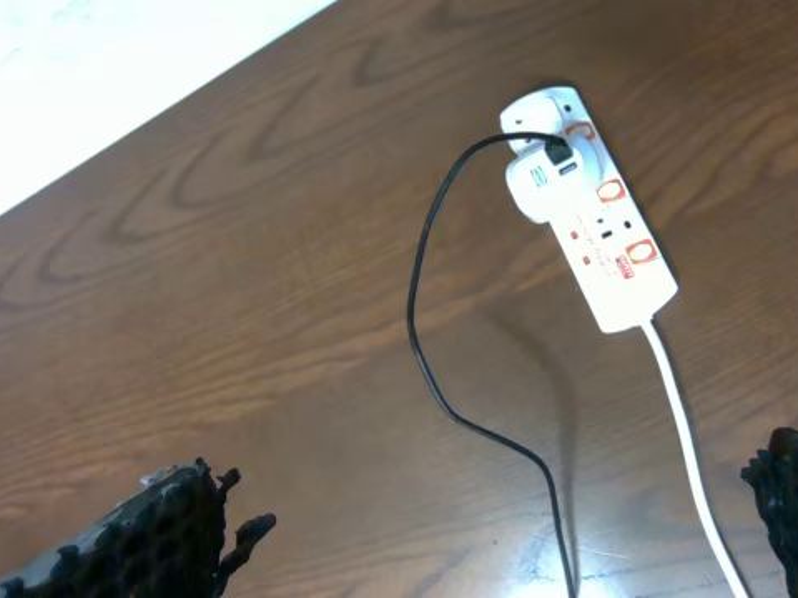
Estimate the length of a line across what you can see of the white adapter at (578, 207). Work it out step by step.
True size ≈ 20.8 cm
Edge pixels: (520, 98), (640, 324)
Apparent size = sqrt((640 - 520)^2 + (324 - 98)^2) = 256 px
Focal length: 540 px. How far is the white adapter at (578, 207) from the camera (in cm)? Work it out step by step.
Distance = focal length * true size / apparent size = 540 * 20.8 / 256 = 43.9 cm
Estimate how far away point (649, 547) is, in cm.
40.7
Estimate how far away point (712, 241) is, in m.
0.421
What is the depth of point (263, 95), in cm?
55.9
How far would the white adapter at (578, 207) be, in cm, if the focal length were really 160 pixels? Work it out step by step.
Distance = focal length * true size / apparent size = 160 * 20.8 / 256 = 13.0 cm
